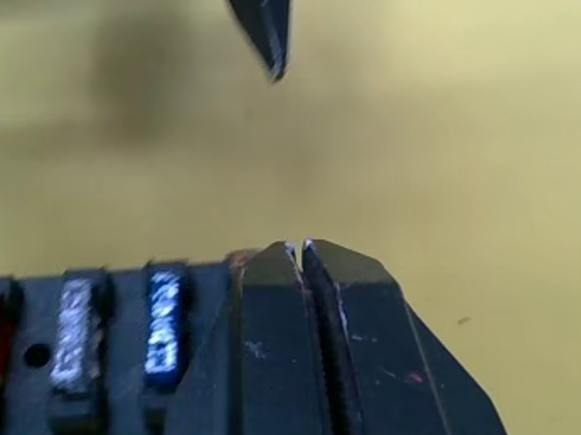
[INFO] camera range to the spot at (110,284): 13.7 centimetres
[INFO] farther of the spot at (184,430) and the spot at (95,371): the spot at (95,371)
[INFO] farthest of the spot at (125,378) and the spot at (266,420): the spot at (125,378)
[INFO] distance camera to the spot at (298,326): 7.1 centimetres
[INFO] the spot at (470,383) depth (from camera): 6.9 centimetres
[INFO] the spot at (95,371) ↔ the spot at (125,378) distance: 0.6 centimetres
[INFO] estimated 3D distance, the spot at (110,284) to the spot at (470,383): 8.8 centimetres
